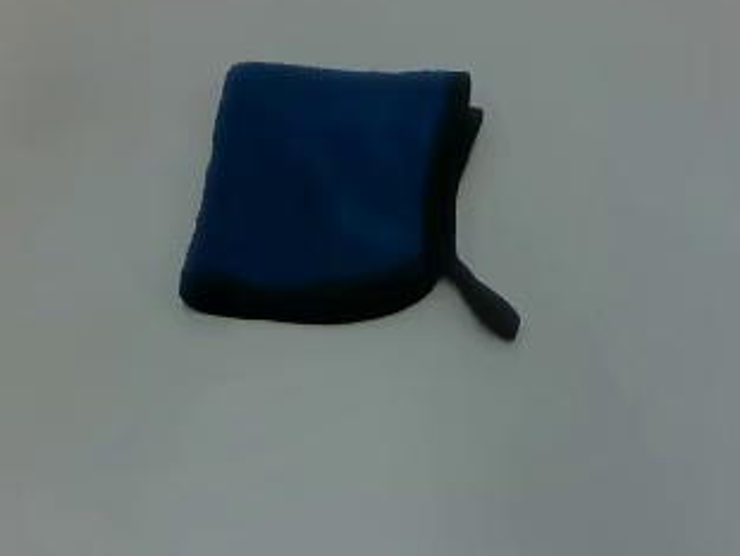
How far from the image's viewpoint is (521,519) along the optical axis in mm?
514

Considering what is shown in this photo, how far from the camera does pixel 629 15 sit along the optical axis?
25.83 inches

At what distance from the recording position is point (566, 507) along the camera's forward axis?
0.52m

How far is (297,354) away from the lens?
559 mm

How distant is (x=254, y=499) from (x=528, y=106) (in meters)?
0.22

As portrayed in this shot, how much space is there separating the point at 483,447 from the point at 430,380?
0.04 meters

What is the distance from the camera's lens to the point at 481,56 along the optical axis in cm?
64.6

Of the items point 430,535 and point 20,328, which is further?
point 20,328

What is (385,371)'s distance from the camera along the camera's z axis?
553 millimetres

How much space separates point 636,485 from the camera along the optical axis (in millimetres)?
520

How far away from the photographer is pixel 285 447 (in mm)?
535

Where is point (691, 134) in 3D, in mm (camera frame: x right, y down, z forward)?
(134, -60, 615)

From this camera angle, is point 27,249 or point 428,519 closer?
point 428,519

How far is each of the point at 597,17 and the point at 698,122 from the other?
0.239 ft

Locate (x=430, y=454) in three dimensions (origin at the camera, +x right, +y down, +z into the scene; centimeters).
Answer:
(2.2, 6.5, 53.1)

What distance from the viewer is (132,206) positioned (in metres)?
0.60

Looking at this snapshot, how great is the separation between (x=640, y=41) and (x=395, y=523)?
0.26m

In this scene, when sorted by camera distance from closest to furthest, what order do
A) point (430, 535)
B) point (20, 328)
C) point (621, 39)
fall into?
point (430, 535)
point (20, 328)
point (621, 39)

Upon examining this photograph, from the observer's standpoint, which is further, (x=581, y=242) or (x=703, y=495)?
(x=581, y=242)

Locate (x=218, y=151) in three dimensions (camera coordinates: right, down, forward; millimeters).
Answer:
(-63, -52, 606)

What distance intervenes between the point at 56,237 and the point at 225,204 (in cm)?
7.1

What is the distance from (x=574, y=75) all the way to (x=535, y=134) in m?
0.04

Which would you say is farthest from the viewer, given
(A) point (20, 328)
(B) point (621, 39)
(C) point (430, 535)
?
(B) point (621, 39)
